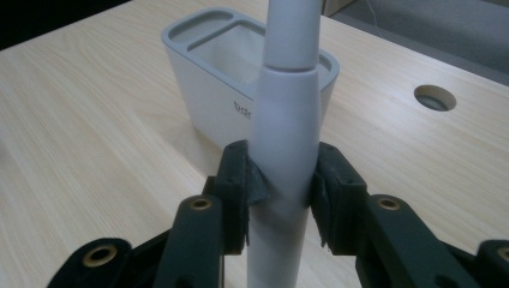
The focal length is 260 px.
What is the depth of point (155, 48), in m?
0.401
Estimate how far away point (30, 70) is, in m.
0.376
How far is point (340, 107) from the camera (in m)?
0.323
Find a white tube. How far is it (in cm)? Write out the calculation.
Pixel: (285, 129)
Edge pixels: (250, 141), (317, 146)
Span in the image = √((317 - 250)² + (146 - 141)²) = 67 px
Physical span ≈ 2.3 cm
Depth = focal length × physical span / span in the image = 260 × 2.3 / 67 = 8.9 cm
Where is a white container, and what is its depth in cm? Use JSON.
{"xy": [213, 41], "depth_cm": 22.8}
